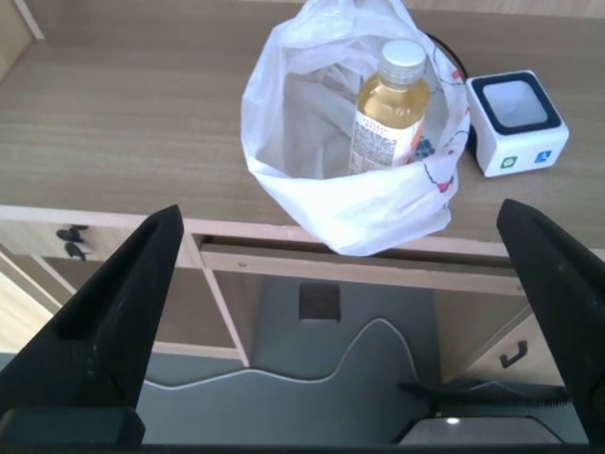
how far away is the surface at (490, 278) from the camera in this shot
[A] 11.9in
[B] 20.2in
B
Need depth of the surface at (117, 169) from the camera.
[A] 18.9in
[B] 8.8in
A
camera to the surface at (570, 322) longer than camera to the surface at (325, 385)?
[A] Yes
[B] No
B
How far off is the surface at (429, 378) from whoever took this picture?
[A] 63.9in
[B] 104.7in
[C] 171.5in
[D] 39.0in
D
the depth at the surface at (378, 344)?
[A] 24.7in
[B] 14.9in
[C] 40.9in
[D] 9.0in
C
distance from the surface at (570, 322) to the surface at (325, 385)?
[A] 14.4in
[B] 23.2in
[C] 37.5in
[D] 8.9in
C
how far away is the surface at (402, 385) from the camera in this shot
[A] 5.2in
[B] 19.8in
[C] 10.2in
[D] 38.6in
D
